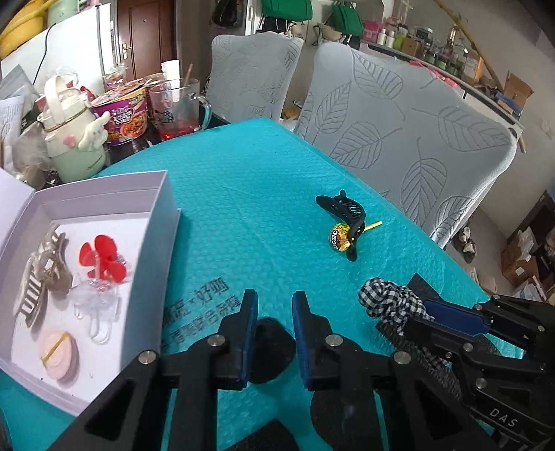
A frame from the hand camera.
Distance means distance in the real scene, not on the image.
**How distant is point (x=262, y=224) from point (x=158, y=164)?**
The 3D distance between point (x=158, y=164) and point (x=262, y=224) comes to 18.5 cm.

**How far apart are point (x=417, y=307) and point (x=259, y=387) in real space, point to point?**
Straight-line distance, point (x=417, y=307) to point (x=259, y=387): 12.6 cm.

**Which is nearer to the camera, would you say: point (x=158, y=164) or point (x=110, y=329)?**
Out of point (x=158, y=164) and point (x=110, y=329), closest to the camera is point (x=110, y=329).

